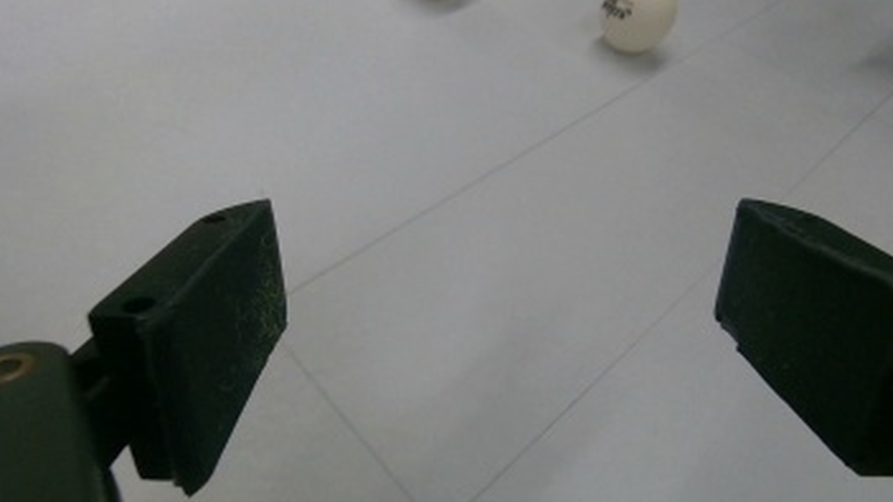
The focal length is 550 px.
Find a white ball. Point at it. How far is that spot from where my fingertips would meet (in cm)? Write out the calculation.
Where the fingertips would meet: pixel (490, 255), depth ≈ 10.8 cm
White ball: pixel (640, 1), depth ≈ 27.4 cm
Ahead = object depth − fingertip depth = 27.4 − 10.8 = 16.6 cm
Right of the fingertips ≈ 8.2 cm
Down from the fingertips ≈ -13.5 cm
Distance = √(ahead² + right² + down²) = √(16.6² + 8.2² + (-13.5)²) = 22.9 cm
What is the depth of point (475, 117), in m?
0.257
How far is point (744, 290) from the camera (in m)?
0.094
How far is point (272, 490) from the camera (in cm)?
15.0
